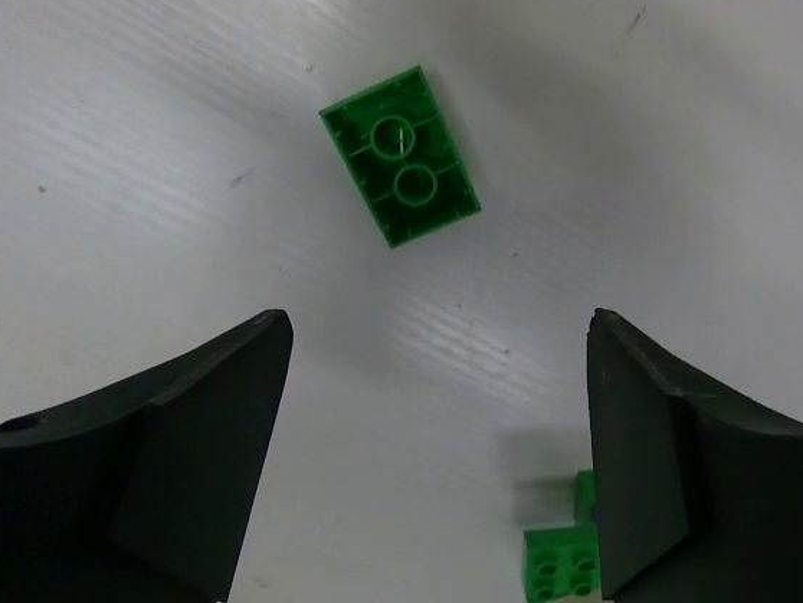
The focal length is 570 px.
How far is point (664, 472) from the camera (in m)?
0.085
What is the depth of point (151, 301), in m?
0.206
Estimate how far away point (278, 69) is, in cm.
17.3
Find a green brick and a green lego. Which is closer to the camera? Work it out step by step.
Green brick: at (563, 556), depth ≈ 22.9 cm
Green lego: at (390, 134), depth ≈ 16.7 cm
Depths: 16.7 < 22.9
Closer: green lego
